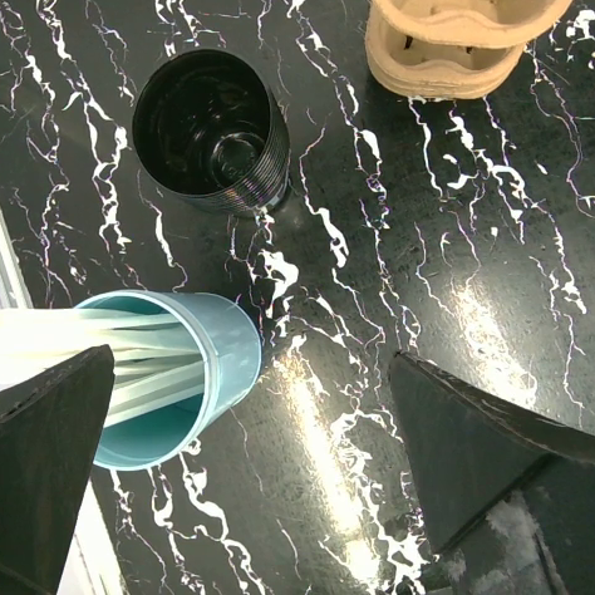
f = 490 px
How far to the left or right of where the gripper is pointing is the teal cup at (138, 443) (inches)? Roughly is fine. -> Left by 3 in.
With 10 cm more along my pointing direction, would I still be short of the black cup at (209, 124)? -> Yes.
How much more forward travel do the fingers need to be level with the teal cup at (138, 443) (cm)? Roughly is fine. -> Approx. 5 cm.
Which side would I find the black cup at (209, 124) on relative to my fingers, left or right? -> Left.
